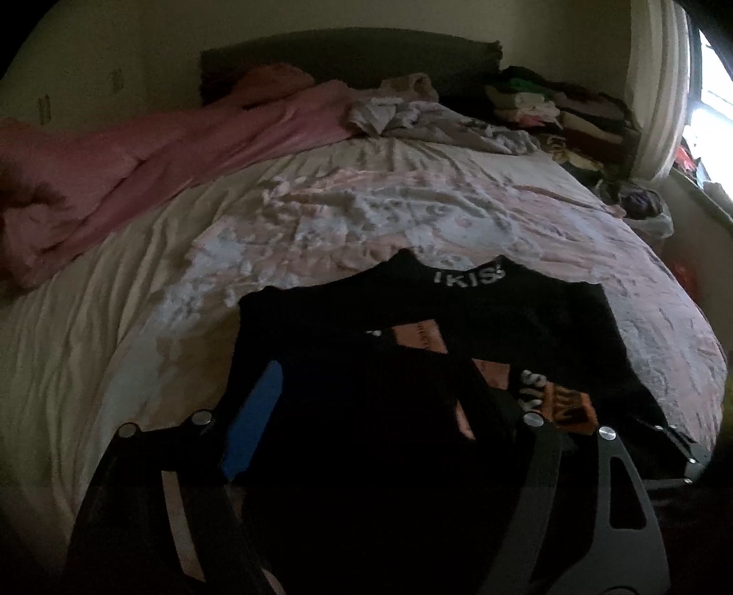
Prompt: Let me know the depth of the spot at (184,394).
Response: About 199 millimetres from the camera.

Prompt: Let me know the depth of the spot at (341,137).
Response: About 797 millimetres from the camera.

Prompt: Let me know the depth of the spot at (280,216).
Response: About 412 millimetres from the camera.

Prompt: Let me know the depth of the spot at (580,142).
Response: About 1135 millimetres from the camera.

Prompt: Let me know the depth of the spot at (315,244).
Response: About 354 millimetres from the camera.

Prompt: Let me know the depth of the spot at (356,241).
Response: About 352 millimetres from the camera.

